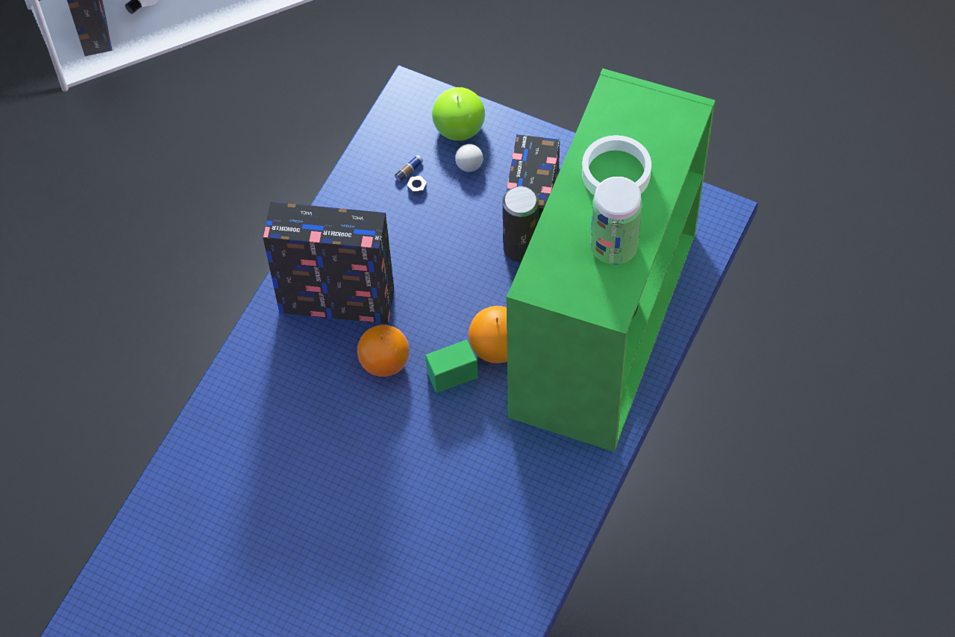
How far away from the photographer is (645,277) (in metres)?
2.493

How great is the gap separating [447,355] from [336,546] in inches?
12.47

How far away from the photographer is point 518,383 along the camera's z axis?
2677mm

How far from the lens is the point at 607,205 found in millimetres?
2404

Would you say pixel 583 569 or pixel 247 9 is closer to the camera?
pixel 583 569

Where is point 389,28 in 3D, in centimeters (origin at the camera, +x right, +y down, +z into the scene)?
(-18.5, -61.3, 408.4)

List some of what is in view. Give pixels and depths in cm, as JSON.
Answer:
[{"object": "can", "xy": [518, 221], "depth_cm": 280.7}, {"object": "box", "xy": [330, 262], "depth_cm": 272.6}]

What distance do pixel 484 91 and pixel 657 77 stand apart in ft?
1.182

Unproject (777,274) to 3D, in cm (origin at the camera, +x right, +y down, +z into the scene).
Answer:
(58.5, -8.6, 376.5)

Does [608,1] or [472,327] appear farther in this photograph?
[608,1]

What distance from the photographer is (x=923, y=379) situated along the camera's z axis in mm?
3644

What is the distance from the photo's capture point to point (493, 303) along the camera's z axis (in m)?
2.876

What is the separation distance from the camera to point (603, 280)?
249.2 centimetres

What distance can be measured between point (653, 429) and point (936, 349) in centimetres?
56.9

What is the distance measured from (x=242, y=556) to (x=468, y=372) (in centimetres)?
41.5

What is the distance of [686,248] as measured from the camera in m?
2.904

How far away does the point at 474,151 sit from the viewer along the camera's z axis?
2963mm

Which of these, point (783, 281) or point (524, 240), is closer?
point (524, 240)
